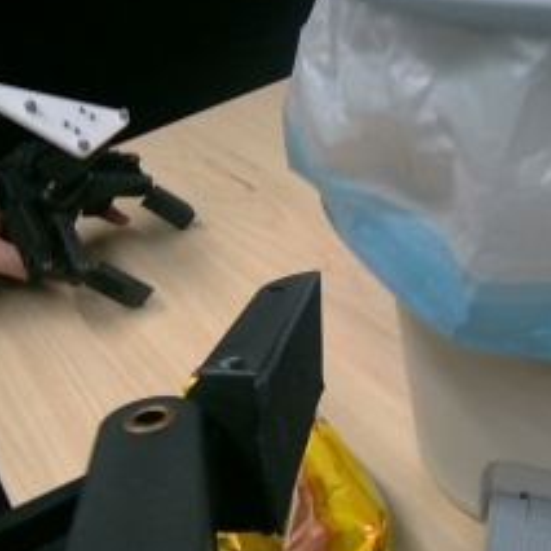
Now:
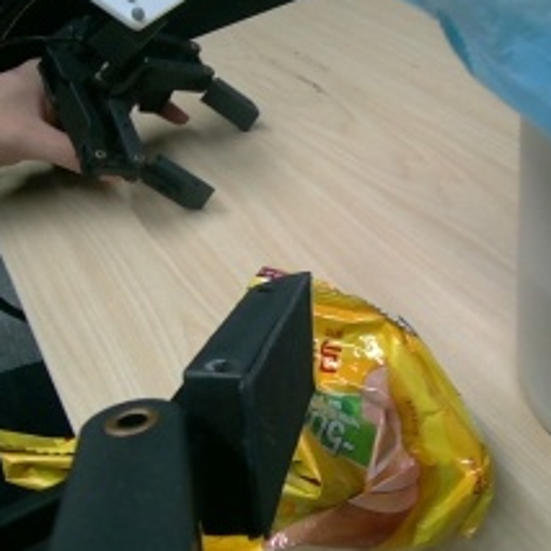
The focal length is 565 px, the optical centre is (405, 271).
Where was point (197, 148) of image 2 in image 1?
[137, 247]
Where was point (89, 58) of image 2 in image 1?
[37, 179]
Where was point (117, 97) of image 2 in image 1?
[63, 211]
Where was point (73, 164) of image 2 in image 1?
[21, 273]
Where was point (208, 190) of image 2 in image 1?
[148, 290]
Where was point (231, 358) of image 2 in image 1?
on the gripper
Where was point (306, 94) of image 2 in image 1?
[239, 192]
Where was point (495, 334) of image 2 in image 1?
[402, 411]
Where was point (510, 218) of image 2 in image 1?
hidden
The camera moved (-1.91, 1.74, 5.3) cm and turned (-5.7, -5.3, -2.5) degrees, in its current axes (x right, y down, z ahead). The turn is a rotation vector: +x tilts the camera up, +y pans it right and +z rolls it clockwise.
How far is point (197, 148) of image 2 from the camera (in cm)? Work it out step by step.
In image 1: (137, 247)
Lens distortion: small
Corrected for the turn = (137, 247) rotated by (5.7, 5.3, 2.5) degrees = (199, 182)
Disparity in y = 182 - 148 = 34 px
Pixels from centre = 182 - 271 = -89 px
Depth = (focal length · move down - pixels from centre · move ahead) / disparity = (565 · 1.74 - (-89) · 5.3) / 34 = (983.1 - (-471.7)) / 34 = 1454.8 / 34 = 42.8 cm
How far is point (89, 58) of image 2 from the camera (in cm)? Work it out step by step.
In image 1: (37, 179)
Lens distortion: small
Corrected for the turn = (37, 179) rotated by (5.7, 5.3, 2.5) degrees = (106, 112)
Disparity in y = 112 - 58 = 54 px
Pixels from centre = 112 - 271 = -159 px
Depth = (focal length · move down - pixels from centre · move ahead) / disparity = (565 · 1.74 - (-159) · 5.3) / 54 = (983.1 - (-842.7)) / 54 = 1825.8 / 54 = 33.8 cm
